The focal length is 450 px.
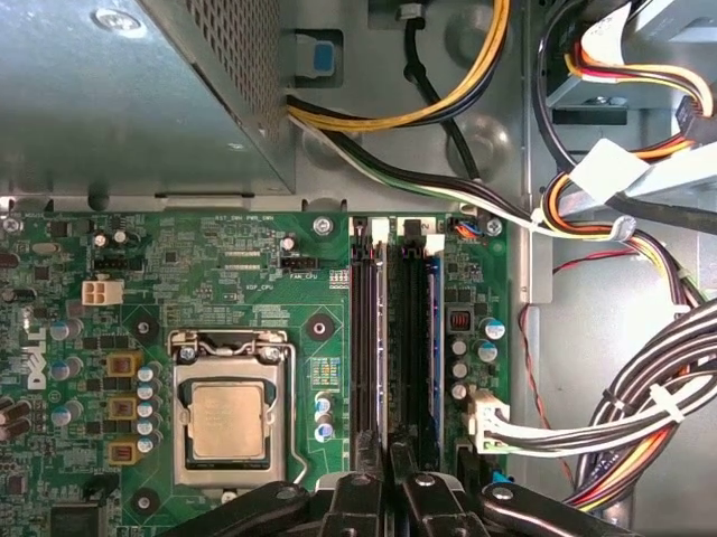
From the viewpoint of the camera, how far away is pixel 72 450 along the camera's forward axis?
0.621 feet

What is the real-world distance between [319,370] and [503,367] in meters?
0.078

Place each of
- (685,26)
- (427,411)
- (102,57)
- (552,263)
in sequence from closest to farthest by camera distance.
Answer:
(102,57) < (685,26) < (427,411) < (552,263)

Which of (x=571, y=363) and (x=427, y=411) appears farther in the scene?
(x=571, y=363)

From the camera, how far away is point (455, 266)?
0.191 metres

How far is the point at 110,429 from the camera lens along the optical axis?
0.617ft

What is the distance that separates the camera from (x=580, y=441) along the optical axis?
0.468ft

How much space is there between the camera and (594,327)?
20.7 cm

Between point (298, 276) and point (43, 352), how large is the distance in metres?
0.115

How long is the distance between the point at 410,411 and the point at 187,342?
0.321ft

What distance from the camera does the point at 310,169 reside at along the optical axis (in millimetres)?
200

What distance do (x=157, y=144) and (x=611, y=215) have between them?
0.545 ft

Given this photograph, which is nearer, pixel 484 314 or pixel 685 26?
pixel 685 26

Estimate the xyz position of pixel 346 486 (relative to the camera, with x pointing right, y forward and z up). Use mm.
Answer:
(-3, 109, -52)

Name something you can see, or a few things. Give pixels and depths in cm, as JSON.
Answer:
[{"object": "blue ram", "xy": [431, 337], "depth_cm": 17.1}]

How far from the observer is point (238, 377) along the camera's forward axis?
0.186m

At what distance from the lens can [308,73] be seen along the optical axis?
0.656ft

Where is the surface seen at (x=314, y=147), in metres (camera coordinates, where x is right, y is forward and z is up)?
(-0.019, 0.199, 0.057)
